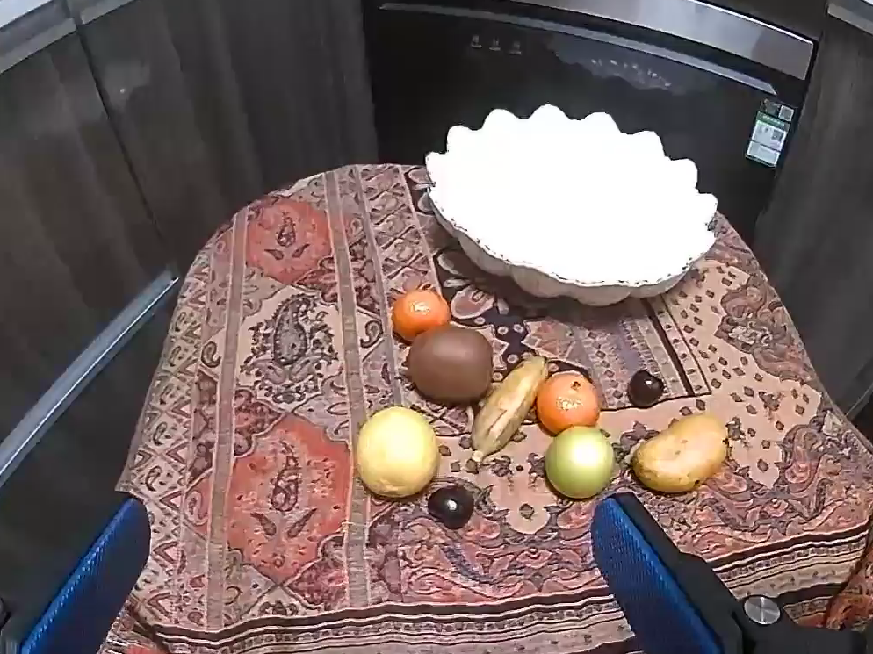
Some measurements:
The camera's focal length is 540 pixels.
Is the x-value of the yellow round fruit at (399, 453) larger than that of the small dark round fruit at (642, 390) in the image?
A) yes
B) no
B
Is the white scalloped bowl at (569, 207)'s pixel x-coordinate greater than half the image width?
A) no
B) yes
B
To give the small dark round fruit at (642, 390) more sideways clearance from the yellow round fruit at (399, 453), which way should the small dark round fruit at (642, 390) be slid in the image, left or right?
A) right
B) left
A
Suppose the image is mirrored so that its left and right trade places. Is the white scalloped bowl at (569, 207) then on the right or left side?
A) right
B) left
B
